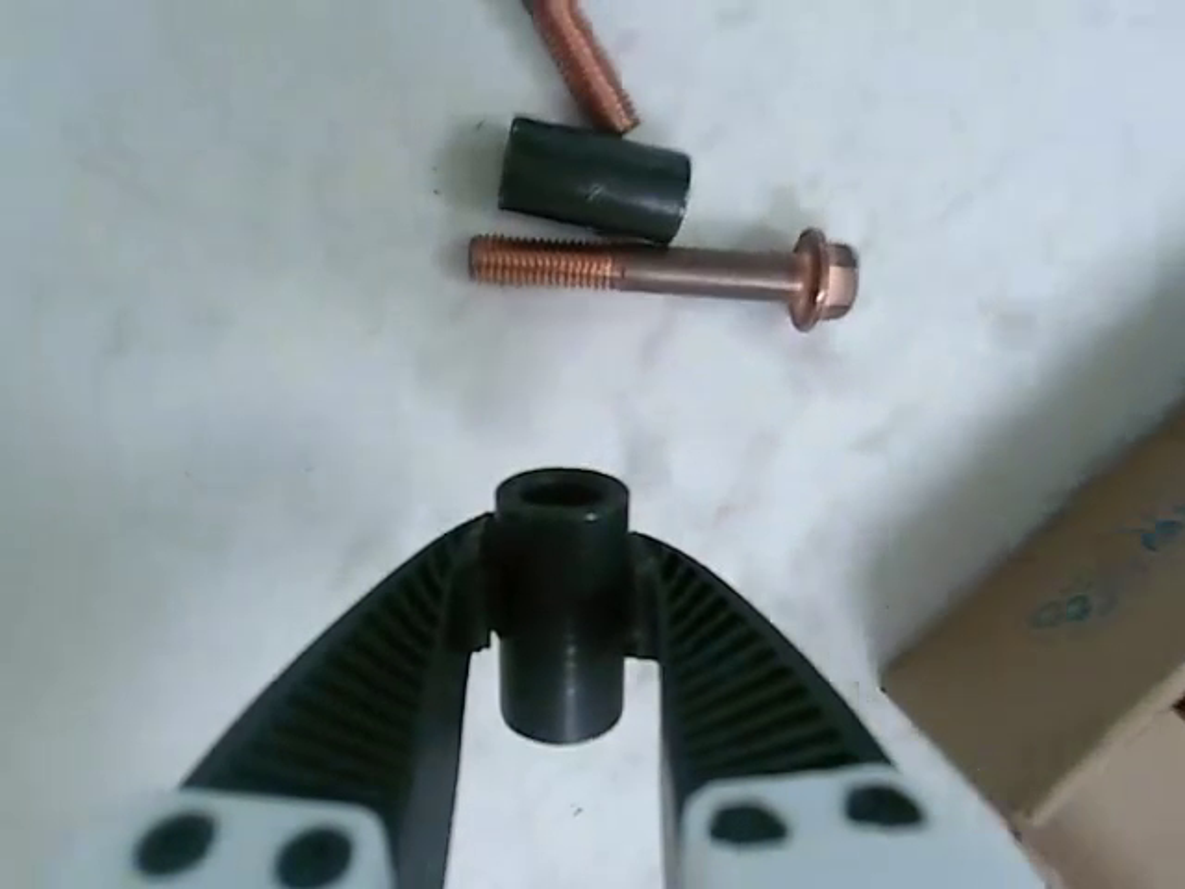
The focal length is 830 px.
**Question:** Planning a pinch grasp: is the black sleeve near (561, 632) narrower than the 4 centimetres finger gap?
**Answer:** Yes

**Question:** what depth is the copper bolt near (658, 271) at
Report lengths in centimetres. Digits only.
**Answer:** 15.7

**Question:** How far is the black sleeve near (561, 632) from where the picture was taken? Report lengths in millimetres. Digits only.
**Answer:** 119

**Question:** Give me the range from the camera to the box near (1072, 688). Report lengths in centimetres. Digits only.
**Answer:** 14.9

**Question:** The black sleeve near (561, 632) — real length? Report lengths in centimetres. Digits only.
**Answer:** 4.2

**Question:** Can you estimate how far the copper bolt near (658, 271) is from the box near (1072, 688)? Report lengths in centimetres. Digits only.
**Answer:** 10.6

